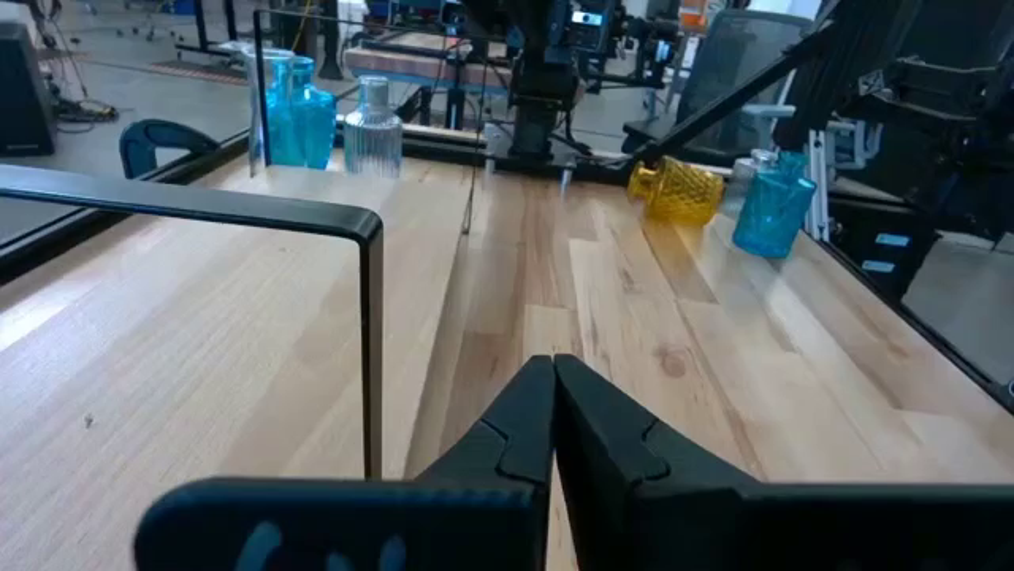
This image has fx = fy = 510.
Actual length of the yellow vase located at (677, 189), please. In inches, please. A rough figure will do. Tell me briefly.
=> Measured along its longest side, the yellow vase located at (677, 189) is about 4 inches.
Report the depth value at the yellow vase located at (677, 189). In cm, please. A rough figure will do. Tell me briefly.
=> The distance between the lens and the yellow vase located at (677, 189) is 61 centimetres.
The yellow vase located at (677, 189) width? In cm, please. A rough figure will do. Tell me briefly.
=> The width across the yellow vase located at (677, 189) works out to 7 centimetres.
